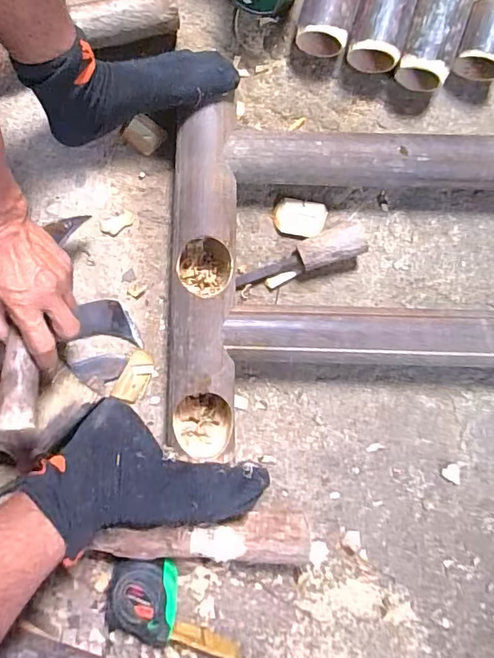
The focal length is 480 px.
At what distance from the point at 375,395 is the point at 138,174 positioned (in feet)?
1.306

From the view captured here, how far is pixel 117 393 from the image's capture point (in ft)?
1.930

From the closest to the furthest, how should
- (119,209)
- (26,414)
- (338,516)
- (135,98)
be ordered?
(26,414) < (135,98) < (119,209) < (338,516)

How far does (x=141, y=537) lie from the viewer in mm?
567

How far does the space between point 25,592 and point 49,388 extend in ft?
0.559

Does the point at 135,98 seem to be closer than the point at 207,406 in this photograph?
Yes

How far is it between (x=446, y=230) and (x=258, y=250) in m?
0.237

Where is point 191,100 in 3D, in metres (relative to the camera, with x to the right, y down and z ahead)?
(-0.063, -0.261, 0.493)

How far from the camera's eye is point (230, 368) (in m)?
0.567

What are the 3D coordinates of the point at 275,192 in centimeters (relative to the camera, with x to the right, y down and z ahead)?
(3.4, -18.1, 59.7)

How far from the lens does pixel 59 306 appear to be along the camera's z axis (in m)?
0.445

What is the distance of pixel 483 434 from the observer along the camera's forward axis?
0.656 meters

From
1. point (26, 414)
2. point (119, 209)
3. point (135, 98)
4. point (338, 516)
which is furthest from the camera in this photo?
point (338, 516)

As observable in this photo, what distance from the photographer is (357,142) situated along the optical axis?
0.542 m

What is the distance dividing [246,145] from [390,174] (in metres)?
0.170

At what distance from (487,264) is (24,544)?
594mm

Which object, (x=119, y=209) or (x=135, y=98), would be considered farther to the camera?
(x=119, y=209)

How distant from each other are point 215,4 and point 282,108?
6.79 inches

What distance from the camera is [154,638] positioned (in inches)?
23.31

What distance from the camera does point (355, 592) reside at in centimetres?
65.8

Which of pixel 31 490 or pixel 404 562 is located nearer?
pixel 31 490

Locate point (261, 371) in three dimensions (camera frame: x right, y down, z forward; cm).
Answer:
(1.1, 3.9, 62.3)

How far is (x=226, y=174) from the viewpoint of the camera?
1.725ft
